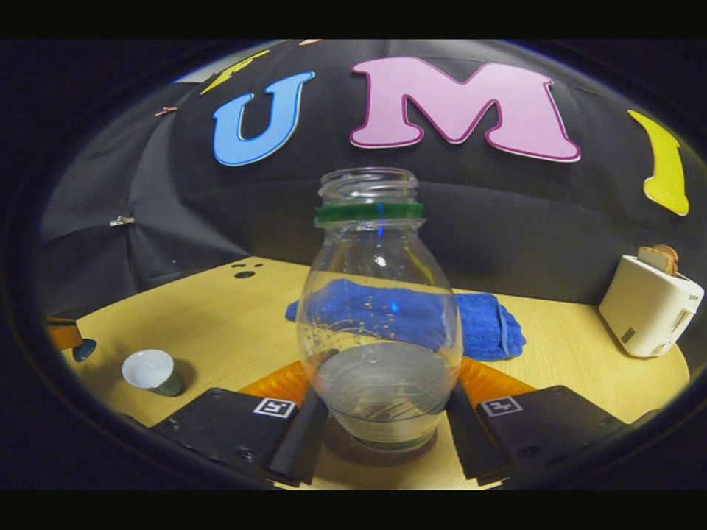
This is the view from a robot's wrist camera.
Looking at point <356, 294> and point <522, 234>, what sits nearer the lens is point <356, 294>.
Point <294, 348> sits 0.249 m from the camera.
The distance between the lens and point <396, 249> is 0.077 m.
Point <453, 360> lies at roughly 0.077 m from the camera.
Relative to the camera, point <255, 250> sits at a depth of 0.573 m.
